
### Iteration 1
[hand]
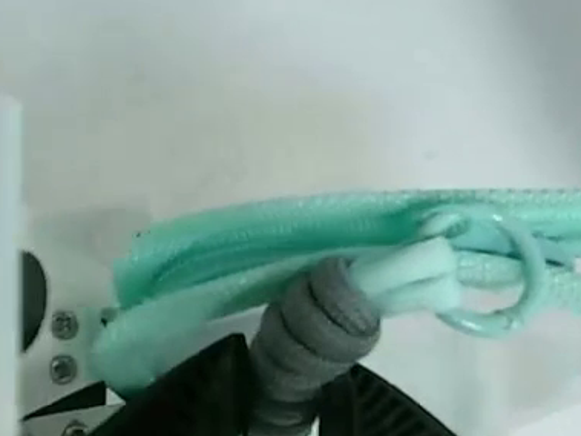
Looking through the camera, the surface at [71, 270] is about 0.317 meters away.
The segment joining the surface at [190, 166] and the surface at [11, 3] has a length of 0.120 meters.
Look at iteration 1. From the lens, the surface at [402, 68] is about 0.408 meters away.

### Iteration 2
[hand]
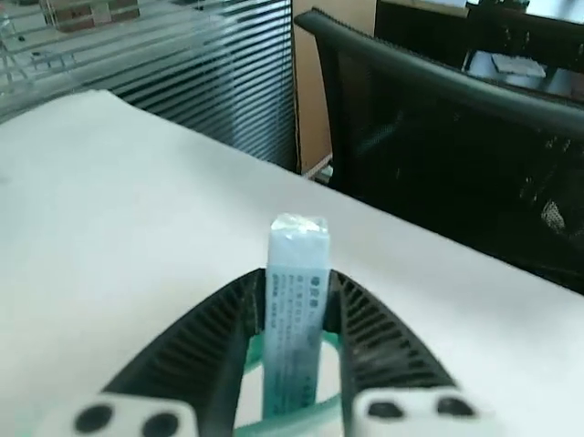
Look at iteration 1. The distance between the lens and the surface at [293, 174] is 0.364 meters.
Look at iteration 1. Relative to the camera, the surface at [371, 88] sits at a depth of 0.397 meters.
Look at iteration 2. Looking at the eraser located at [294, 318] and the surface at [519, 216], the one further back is the surface at [519, 216].
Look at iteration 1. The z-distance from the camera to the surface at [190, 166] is 0.350 meters.
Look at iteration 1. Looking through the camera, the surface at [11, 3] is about 0.357 meters away.
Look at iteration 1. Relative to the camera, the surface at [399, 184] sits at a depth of 0.379 meters.
